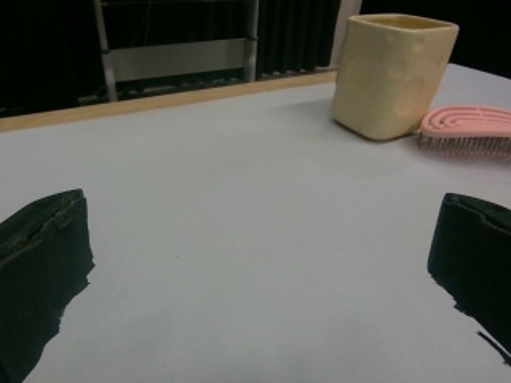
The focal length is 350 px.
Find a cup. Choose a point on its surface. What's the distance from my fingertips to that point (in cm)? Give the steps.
Where the fingertips would meet: pixel (256, 215), depth ≈ 11.4 cm
Cup: pixel (396, 47), depth ≈ 30.8 cm
Forward = object depth - fingertip depth = 30.8 - 11.4 = 19.4 cm
Right of the fingertips ≈ 14.2 cm
Down from the fingertips ≈ -13.7 cm
Total distance = √(forward² + right² + down²) = √(19.4² + 14.2² + (-13.7)²) = 27.7 cm
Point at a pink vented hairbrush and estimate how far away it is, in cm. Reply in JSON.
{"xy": [465, 131], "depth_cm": 32.2}
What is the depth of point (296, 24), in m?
2.277
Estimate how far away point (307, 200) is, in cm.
27.9
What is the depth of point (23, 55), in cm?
146.0
